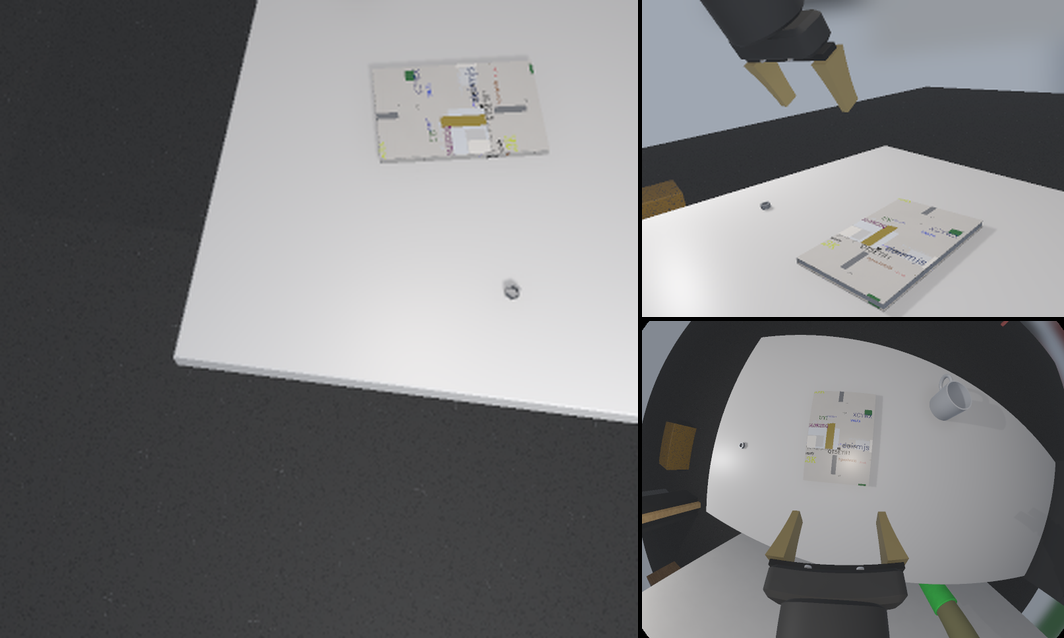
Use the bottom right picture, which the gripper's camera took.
> What's the depth to the mug? Use a full sentence.
As far as I can tell, the mug is 28.4 cm from the camera.
> Going 10 cm along the direction the fingers point: short of the nut still?
Yes
> so is the mug left of the tool tip or what
No
> Estimate the left/right move needed to align the gripper with the nut. Use a full sentence.
I need to move sideways to line up with the nut, and the move is 27.4 cm to the left.
